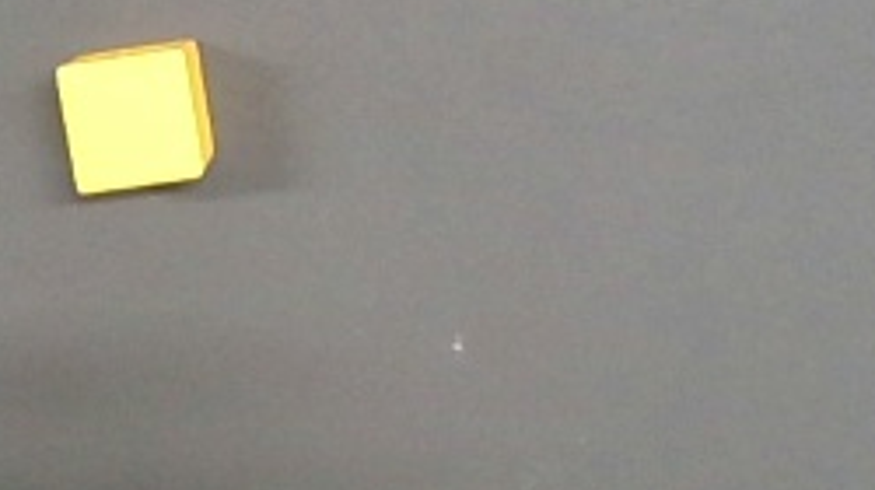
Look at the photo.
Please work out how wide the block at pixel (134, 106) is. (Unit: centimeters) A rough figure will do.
Close to 6 cm.

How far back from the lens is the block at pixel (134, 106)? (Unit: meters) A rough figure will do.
Roughly 0.52 m.

